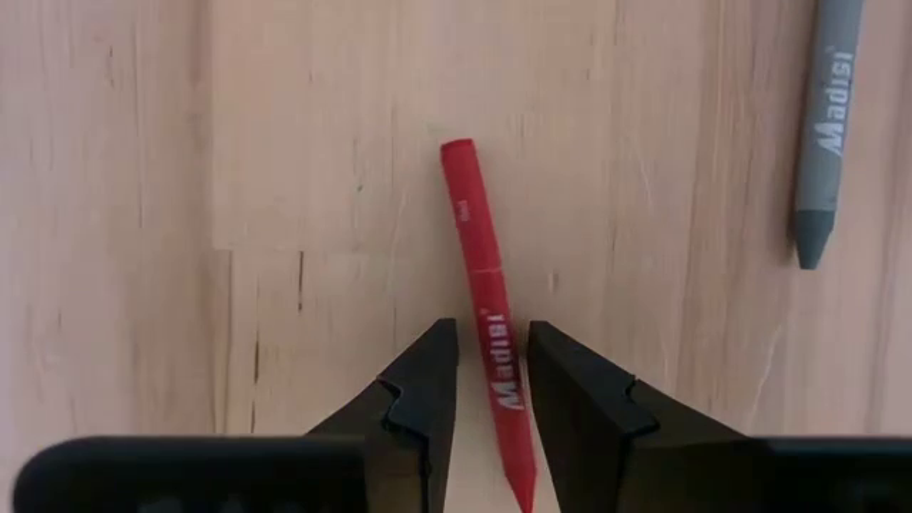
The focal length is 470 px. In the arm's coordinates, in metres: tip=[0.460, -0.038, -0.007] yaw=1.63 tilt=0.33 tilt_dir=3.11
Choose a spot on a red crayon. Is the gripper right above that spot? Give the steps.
Red crayon: at (482, 298)
Spot straight below the gripper: (498, 338)
Offset right in the picture ≈ -0.004 m
Offset up in the picture ≈ 0.010 m
Picture right, in the arm's axes = (cos(yaw), sin(yaw)) = (cos(1.63), sin(1.63)) = (-0.059, 0.998)
Picture up, in the arm's axes = (-sin(yaw), cos(yaw)) = (-0.998, -0.059)
Move = offset right · picture right + offset up · picture up = -0.004 · (-0.059, 0.998) + 0.010 · (-0.998, -0.059) = (-0.010, -0.005) m
Goal = tip + move = (0.460, -0.038) + (-0.010, -0.005) = (0.450, -0.043) m
Length of the move = √((-0.010)² + (-0.005)²) = 0.011 m
Lined up (within 0.02 m)? 0.011 < 0.02, so yes
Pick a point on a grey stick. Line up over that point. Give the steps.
Grey stick: at (825, 128)
Spot straight below the gripper: (498, 338)
Offset right in the picture ≈ 0.070 m
Offset up in the picture ≈ 0.047 m
Picture right, in the arm's axes = (cos(yaw), sin(yaw)) = (cos(1.63), sin(1.63)) = (-0.059, 0.998)
Picture up, in the arm's axes = (-sin(yaw), cos(yaw)) = (-0.998, -0.059)
Move = offset right · picture right + offset up · picture up = 0.070 · (-0.059, 0.998) + 0.047 · (-0.998, -0.059) = (-0.051, 0.067) m
Goal = tip + move = (0.460, -0.038) + (-0.051, 0.067) = (0.409, 0.029) m
Length of the move = √((-0.051)² + 0.067²) = 0.084 m
Lined up already (within 0.02 m)? 0.084 ≥ 0.02, so no
